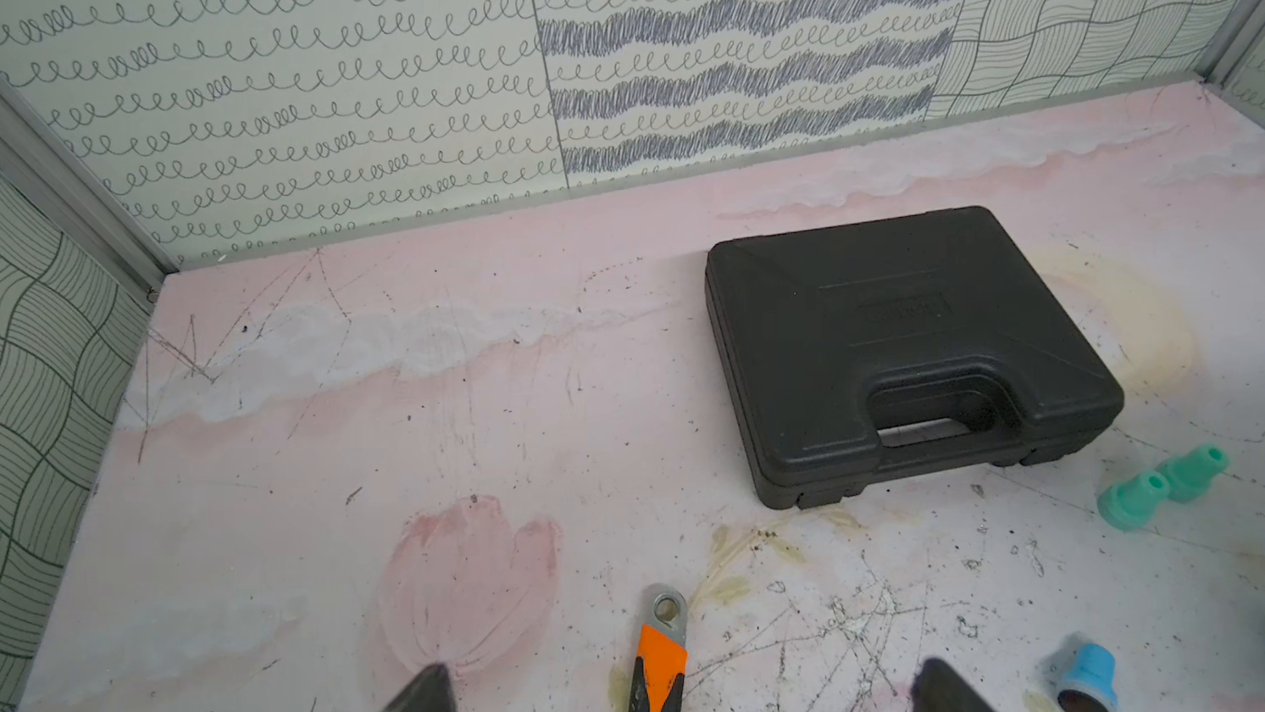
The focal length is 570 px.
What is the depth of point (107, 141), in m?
0.452
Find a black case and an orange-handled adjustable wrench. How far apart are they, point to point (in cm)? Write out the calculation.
Black case: pixel (879, 325), depth ~ 38.0 cm
Orange-handled adjustable wrench: pixel (658, 664), depth ~ 31.2 cm
Gap across the image ~ 22.9 cm
Depth gap = 38.0 - 31.2 = 6.8 cm
Distance = sqrt(gap across the image**2 + depth gap**2) = sqrt(22.9**2 + 6.8**2) = 23.9 cm
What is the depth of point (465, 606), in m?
0.344
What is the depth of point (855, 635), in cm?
33.3
